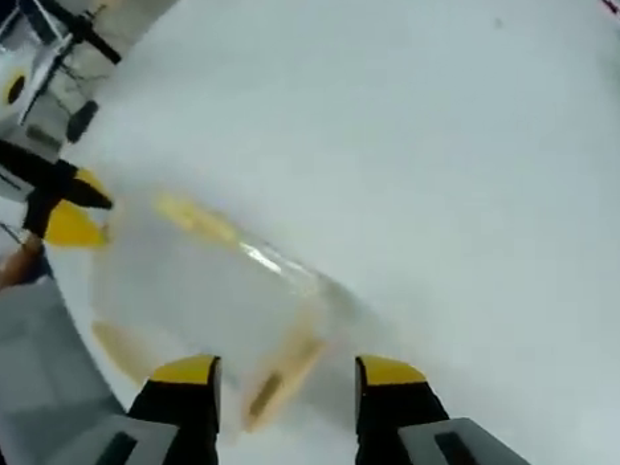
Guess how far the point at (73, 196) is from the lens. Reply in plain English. About 18.4 cm from the camera.
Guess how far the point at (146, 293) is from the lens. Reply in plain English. About 24.5 cm from the camera.
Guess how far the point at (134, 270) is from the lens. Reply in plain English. About 25.8 cm from the camera.
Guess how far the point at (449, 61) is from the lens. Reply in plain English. About 21.9 cm from the camera.
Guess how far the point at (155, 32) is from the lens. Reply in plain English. About 44.3 cm from the camera.
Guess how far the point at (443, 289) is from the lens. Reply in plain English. About 17.6 cm from the camera.
